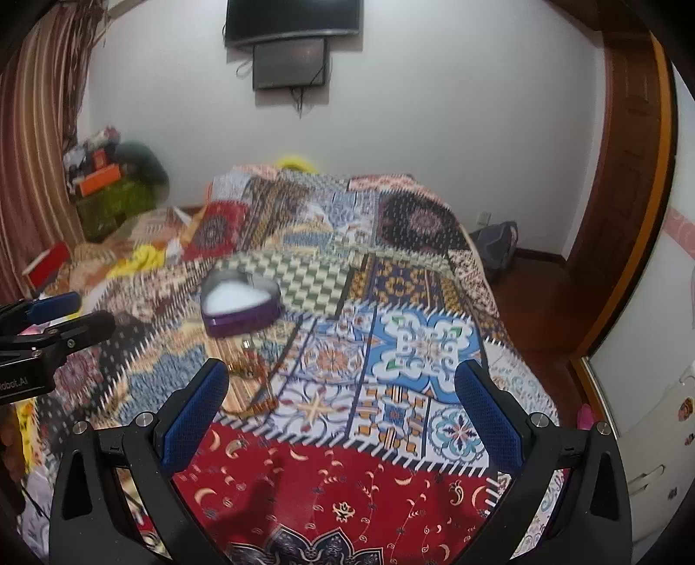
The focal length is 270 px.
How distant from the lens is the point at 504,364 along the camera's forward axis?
257 mm

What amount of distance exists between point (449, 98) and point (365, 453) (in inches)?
63.57

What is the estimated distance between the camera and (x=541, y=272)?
1.54m

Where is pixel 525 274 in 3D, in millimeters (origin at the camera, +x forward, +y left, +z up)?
(1516, -1282, 94)

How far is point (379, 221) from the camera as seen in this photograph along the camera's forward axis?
2.352ft

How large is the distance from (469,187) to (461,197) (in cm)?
8.4

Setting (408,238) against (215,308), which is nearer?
(215,308)

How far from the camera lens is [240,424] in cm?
18.6

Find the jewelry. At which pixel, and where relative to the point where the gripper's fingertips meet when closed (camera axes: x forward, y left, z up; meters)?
(252,383), offset (0.100, 0.082, -0.052)

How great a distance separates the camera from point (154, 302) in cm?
33.4

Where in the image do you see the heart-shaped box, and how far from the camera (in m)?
[240, 306], 0.297 m

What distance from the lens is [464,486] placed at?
14.7 cm

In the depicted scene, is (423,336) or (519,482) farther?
(423,336)

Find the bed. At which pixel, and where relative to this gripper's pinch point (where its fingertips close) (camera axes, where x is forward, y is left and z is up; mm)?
[434,499], offset (11, -68, -117)

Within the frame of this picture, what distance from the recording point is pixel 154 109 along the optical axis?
115.1 cm

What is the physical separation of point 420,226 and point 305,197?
33.5 cm

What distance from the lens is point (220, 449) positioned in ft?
0.53

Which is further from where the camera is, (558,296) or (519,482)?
(558,296)

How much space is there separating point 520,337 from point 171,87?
2.46 metres

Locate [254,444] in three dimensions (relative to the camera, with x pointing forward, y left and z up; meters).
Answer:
(0.169, 0.063, -0.117)
